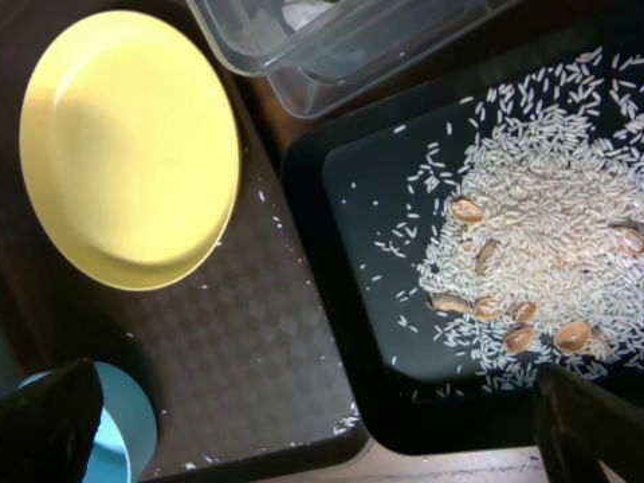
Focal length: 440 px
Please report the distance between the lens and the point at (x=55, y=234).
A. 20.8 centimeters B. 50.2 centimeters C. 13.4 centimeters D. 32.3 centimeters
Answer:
D
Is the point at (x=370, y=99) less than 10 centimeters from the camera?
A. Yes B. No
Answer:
B
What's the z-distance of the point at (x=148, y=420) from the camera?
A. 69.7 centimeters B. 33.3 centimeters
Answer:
B
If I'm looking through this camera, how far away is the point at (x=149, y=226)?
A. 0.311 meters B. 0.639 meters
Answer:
A
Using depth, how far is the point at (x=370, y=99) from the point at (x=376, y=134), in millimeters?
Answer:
20 millimeters.
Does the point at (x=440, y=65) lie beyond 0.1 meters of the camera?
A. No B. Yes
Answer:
B
